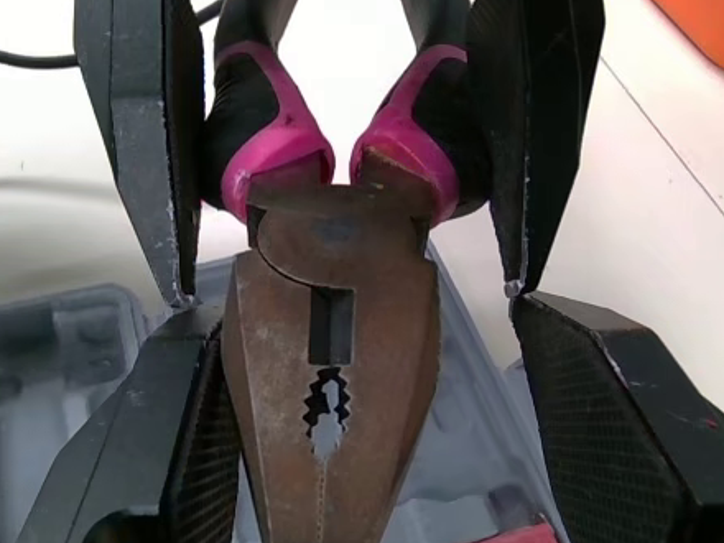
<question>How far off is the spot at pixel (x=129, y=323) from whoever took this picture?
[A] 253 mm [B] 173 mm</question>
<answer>A</answer>
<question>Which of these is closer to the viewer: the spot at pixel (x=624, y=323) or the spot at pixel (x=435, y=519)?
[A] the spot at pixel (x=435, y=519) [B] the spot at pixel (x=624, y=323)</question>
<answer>B</answer>
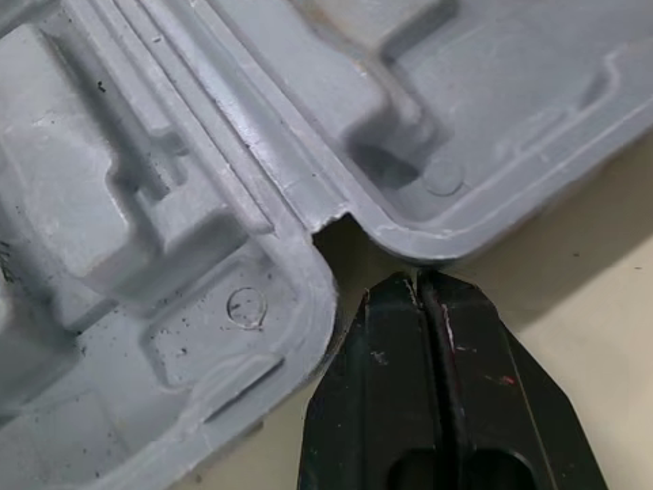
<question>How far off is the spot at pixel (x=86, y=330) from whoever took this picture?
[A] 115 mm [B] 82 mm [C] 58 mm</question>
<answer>A</answer>
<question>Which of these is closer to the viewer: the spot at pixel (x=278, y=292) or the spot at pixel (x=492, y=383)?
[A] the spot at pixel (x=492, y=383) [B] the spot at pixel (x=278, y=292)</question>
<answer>A</answer>
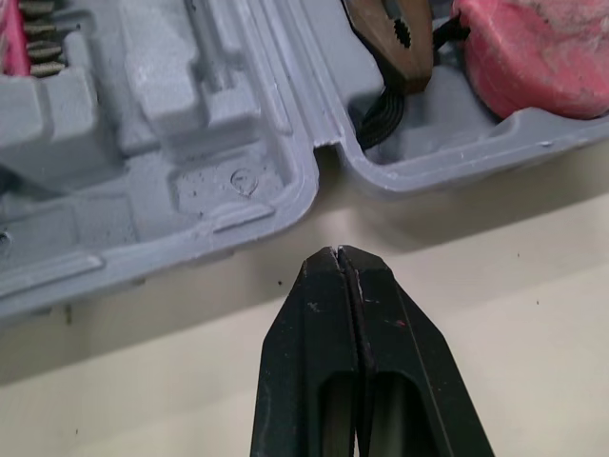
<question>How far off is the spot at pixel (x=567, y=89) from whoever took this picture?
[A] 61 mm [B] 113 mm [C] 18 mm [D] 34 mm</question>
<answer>B</answer>
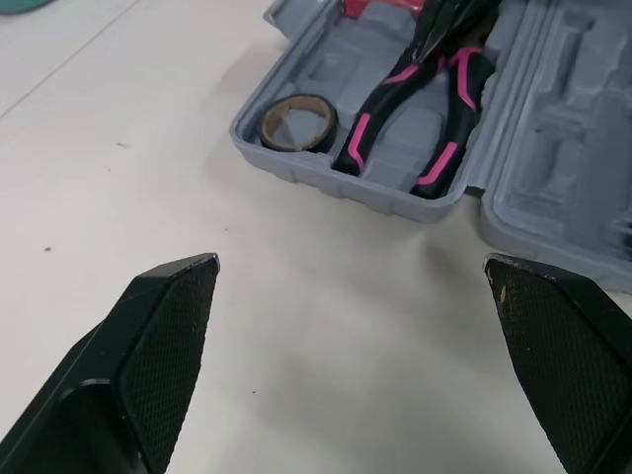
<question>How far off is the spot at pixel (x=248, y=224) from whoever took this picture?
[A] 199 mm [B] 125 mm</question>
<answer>A</answer>
